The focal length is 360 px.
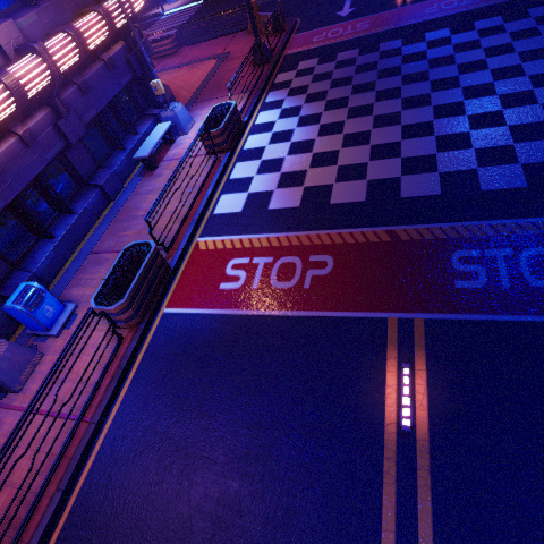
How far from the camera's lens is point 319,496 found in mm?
5444

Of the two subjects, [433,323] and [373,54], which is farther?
[373,54]

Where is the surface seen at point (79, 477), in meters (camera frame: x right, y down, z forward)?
(-3.70, 3.97, 6.65)

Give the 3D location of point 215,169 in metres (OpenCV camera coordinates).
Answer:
(-1.98, -3.54, 12.87)

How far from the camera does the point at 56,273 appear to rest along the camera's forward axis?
11.1m

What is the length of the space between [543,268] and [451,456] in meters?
4.20

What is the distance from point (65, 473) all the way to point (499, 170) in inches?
464

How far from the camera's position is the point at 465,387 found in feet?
19.7

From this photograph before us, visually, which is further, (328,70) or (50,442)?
(328,70)

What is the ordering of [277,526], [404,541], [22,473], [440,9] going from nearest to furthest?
[404,541] → [277,526] → [22,473] → [440,9]

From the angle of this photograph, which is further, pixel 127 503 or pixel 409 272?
pixel 409 272

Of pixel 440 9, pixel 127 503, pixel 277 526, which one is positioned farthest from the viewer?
pixel 440 9

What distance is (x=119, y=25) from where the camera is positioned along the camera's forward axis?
43.5 feet

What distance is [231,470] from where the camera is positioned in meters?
6.04

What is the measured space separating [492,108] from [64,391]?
13876mm

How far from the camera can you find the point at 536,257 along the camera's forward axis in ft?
24.1

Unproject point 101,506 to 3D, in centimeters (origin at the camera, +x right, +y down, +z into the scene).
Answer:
(-307, 421, 618)

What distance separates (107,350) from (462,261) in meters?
8.23

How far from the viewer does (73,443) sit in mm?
6972

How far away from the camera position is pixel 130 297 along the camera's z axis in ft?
27.5

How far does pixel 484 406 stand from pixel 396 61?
14160mm

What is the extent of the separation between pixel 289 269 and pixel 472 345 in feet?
13.8

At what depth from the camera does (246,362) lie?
7.44 metres
